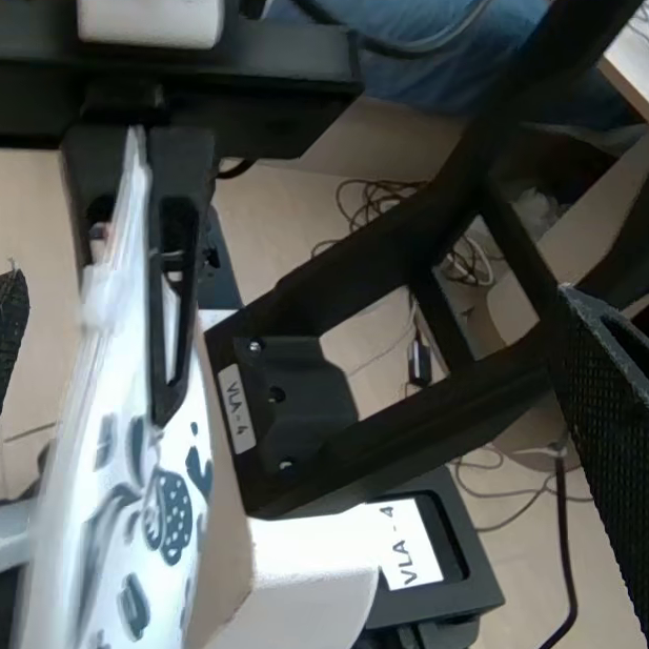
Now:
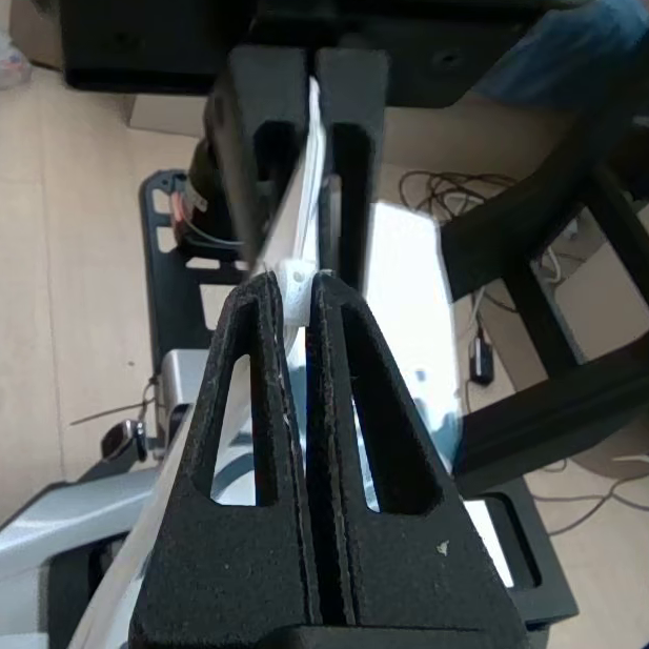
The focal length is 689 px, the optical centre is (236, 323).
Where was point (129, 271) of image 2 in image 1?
[69, 284]
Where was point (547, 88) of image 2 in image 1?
[474, 99]
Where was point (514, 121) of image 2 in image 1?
[444, 130]
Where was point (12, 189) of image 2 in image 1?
out of view
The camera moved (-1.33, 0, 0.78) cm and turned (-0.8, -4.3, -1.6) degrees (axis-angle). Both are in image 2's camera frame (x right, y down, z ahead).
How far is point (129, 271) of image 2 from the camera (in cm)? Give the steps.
Match in image 1: (69, 284)
Lens distortion: small
With the camera's turn undone = (69, 284) rotated by (0.8, 4.3, 1.6) degrees = (124, 271)
Disparity in x = 124 − 129 = -5 px, too small to triangulate
Depth ≈ 140.7 cm
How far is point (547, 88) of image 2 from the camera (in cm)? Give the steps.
Match in image 1: (474, 99)
Lens distortion: small
With the camera's turn undone = (474, 99) rotated by (0.8, 4.3, 1.6) degrees = (541, 89)
Disparity in x = 541 − 547 = -6 px, too small to triangulate
Depth ≈ 161.9 cm
